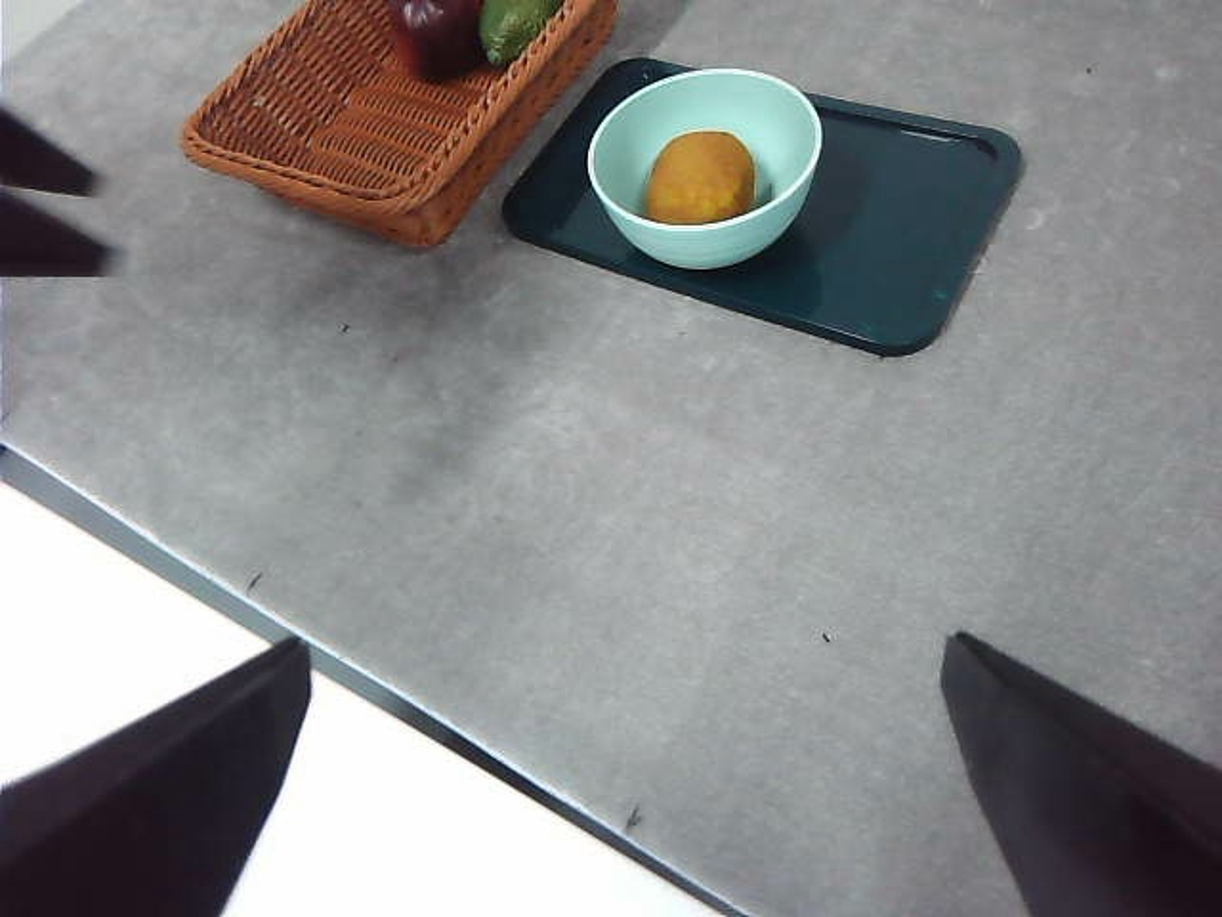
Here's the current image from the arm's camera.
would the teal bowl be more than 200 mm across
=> nope
